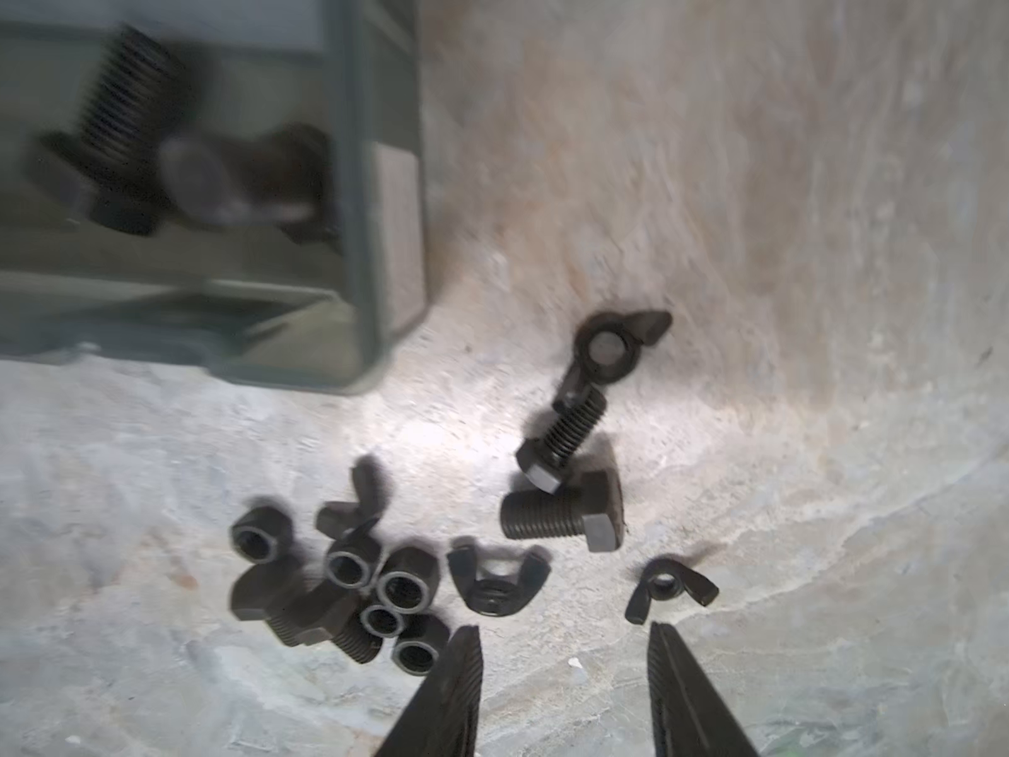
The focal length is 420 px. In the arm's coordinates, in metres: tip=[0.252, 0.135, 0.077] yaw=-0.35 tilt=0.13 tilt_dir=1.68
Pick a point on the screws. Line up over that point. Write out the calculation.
Screws: at (121, 125)
Going straight down, the gripper lands at: (580, 492)
Error right in the picture ≈ -0.123 m
Error up in the picture ≈ 0.105 m
Picture right, in the arm's axes = (cos(yaw), sin(yaw)) = (cos(-0.35), sin(-0.35)) = (0.939, -0.343)
Picture up, in the arm's axes = (-sin(yaw), cos(yaw)) = (0.343, 0.939)
Move = error right × picture right + error up × picture up = -0.123 × (0.939, -0.343) + 0.105 × (0.343, 0.939) = (-0.079, 0.141) m
Target = tip + move = (0.252, 0.135) + (-0.079, 0.141) = (0.173, 0.276) m
Distance to move = √((-0.079)² + 0.141²) = 0.162 m
Lined up already (within 0.02 m)? 0.162 ≥ 0.02, so no
